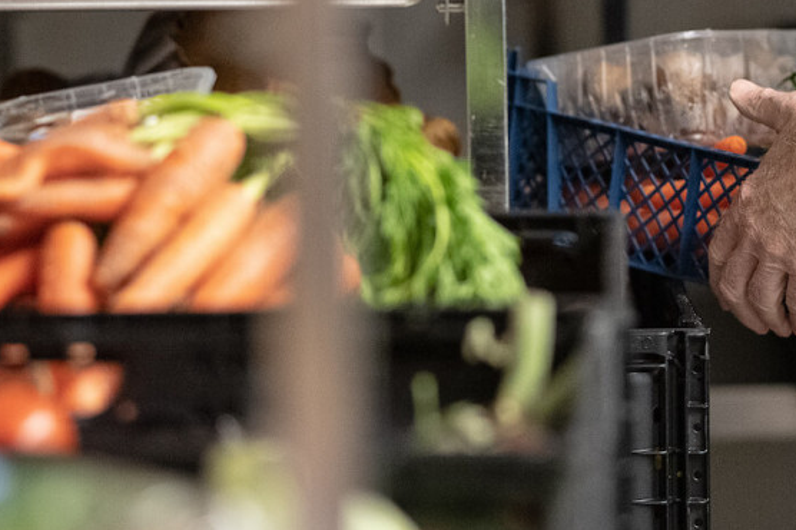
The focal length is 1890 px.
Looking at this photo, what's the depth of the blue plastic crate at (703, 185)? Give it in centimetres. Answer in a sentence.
The distance between the lens and the blue plastic crate at (703, 185) is 137.5 centimetres.
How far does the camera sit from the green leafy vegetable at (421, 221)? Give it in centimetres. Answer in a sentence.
The green leafy vegetable at (421, 221) sits 110.4 centimetres from the camera.
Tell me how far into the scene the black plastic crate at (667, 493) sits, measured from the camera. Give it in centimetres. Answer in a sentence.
The z-distance from the camera to the black plastic crate at (667, 493) is 118.9 centimetres.
